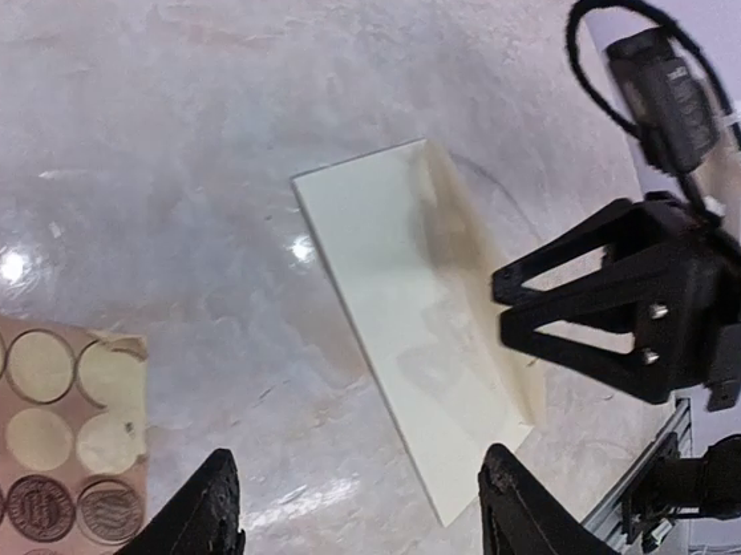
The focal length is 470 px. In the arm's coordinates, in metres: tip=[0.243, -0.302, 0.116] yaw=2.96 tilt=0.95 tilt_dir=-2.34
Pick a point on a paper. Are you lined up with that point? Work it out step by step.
Paper: pixel (409, 252)
Spot straight below the gripper: (197, 423)
Error right in the picture ≈ 0.121 m
Error up in the picture ≈ 0.089 m
Picture right, in the arm's axes = (cos(yaw), sin(yaw)) = (cos(2.96), sin(2.96)) = (-0.984, 0.181)
Picture up, in the arm's axes = (-sin(yaw), cos(yaw)) = (-0.181, -0.984)
Move = error right · picture right + error up · picture up = 0.121 · (-0.984, 0.181) + 0.089 · (-0.181, -0.984) = (-0.135, -0.066) m
Goal = tip + move = (0.243, -0.302) + (-0.135, -0.066) = (0.108, -0.368) m
Length of the move = √((-0.135)² + (-0.066)²) = 0.150 m
Lined up (within 0.02 m)? 0.150 ≥ 0.02, so no
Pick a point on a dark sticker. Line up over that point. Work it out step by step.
Dark sticker: pixel (40, 509)
Spot straight below the gripper: (197, 423)
Error right in the picture ≈ -0.067 m
Error up in the picture ≈ -0.038 m
Picture right, in the arm's axes = (cos(yaw), sin(yaw)) = (cos(2.96), sin(2.96)) = (-0.984, 0.181)
Picture up, in the arm's axes = (-sin(yaw), cos(yaw)) = (-0.181, -0.984)
Move = error right · picture right + error up · picture up = -0.067 · (-0.984, 0.181) + (-0.038) · (-0.181, -0.984) = (0.073, 0.025) m
Goal = tip + move = (0.243, -0.302) + (0.073, 0.025) = (0.316, -0.277) m
Length of the move = √(0.073² + 0.025²) = 0.077 m
Already lined up (within 0.02 m)? 0.077 ≥ 0.02, so no
